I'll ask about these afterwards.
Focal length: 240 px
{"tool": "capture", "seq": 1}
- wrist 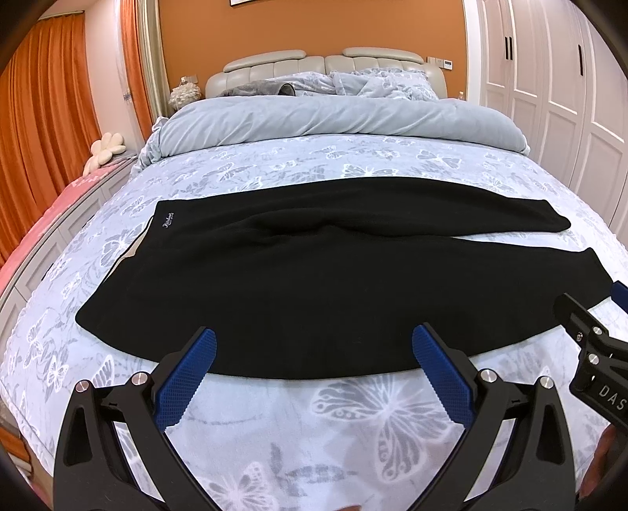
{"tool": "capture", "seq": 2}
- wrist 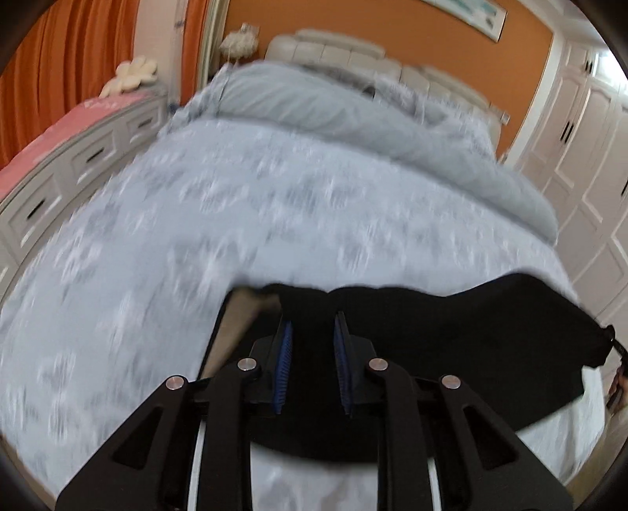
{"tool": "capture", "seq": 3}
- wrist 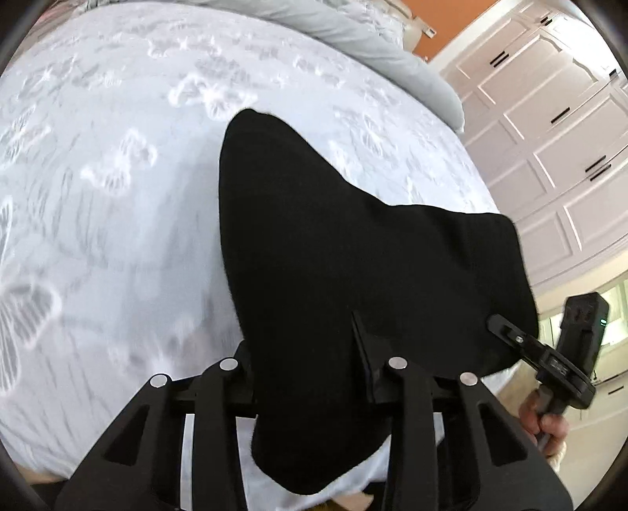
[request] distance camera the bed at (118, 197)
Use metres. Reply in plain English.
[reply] Looks like 0.146 m.
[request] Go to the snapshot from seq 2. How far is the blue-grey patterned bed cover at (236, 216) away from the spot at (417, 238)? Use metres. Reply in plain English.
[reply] My estimate is 0.377 m.
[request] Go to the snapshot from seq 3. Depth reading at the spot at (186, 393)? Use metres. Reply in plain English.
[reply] The camera is 0.063 m from the spot at (186, 393).
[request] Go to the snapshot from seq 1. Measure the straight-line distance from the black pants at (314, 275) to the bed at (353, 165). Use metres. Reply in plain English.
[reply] Just about 0.381 m.
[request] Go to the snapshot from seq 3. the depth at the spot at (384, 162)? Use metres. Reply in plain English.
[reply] Its depth is about 0.362 m.
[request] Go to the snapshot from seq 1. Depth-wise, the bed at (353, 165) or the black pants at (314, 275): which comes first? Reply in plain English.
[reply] The black pants sits closer.
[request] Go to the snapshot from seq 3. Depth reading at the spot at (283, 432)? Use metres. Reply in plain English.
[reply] It's 0.072 m away.
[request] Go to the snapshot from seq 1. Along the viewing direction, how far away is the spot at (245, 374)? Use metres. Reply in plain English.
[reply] About 0.200 m.
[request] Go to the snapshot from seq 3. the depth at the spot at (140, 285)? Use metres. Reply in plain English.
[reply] That's 0.136 m.
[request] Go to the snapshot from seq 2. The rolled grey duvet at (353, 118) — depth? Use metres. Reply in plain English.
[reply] 0.743 m.
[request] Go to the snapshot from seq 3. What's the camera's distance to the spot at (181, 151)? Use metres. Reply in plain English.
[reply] I'd say 0.192 m.
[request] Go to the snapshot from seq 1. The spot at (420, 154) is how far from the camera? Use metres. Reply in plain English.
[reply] Somewhere near 0.620 m.
